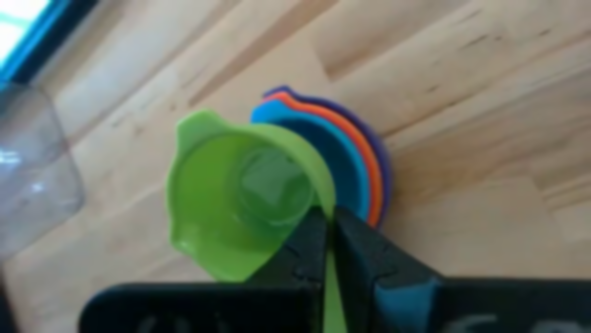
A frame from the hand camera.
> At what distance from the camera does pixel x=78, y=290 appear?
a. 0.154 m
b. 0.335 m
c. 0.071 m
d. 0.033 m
b.
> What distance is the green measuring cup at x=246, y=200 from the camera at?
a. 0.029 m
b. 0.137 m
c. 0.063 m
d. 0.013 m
b.
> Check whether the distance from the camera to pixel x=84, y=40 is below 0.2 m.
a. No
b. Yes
a.
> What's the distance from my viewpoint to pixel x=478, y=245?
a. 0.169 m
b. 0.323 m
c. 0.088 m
a.
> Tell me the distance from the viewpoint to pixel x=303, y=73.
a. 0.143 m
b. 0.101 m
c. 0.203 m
c.
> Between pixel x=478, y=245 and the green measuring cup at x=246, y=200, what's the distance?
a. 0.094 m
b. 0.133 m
b.
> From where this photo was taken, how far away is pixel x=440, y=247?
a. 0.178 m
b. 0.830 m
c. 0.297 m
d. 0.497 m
a.
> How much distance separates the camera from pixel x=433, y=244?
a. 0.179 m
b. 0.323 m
a.
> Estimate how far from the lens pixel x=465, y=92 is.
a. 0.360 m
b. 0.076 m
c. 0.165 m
c.
